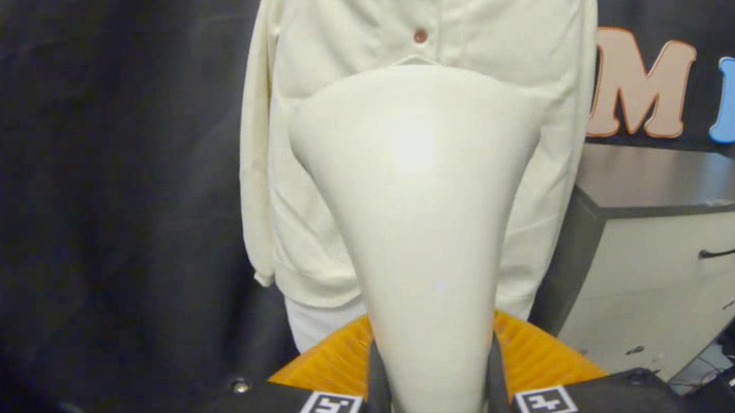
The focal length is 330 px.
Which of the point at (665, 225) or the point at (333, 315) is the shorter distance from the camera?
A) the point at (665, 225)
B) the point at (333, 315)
A) the point at (665, 225)
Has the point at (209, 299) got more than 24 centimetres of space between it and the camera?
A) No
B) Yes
B) Yes
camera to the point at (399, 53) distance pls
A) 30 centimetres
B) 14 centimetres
A) 30 centimetres
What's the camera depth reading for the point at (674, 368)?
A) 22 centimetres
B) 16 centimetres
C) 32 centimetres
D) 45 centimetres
D) 45 centimetres
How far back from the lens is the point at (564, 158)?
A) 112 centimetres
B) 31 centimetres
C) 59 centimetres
B) 31 centimetres
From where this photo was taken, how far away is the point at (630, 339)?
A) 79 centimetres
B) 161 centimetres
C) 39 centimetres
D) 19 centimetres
C) 39 centimetres
